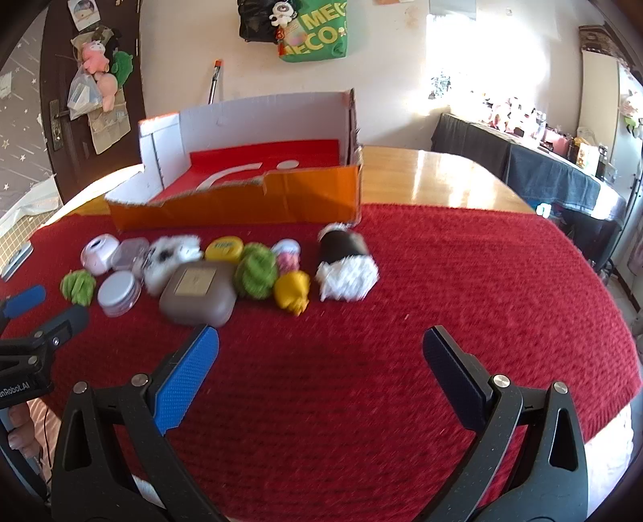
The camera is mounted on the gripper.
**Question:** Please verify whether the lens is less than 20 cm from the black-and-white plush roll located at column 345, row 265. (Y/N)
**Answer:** Y

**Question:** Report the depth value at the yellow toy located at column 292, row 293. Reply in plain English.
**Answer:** The yellow toy located at column 292, row 293 lies at roughly 13 cm from the camera.

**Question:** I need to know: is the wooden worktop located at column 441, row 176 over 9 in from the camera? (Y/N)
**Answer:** Y

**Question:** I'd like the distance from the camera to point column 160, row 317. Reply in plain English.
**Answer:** Relative to the camera, point column 160, row 317 sits at a depth of 13 cm.

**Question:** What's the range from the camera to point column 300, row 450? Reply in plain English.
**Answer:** Point column 300, row 450 sits 8 cm from the camera.

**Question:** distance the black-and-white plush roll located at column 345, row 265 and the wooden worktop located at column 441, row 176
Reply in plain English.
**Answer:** The real-world distance between the black-and-white plush roll located at column 345, row 265 and the wooden worktop located at column 441, row 176 is approximately 28 cm.

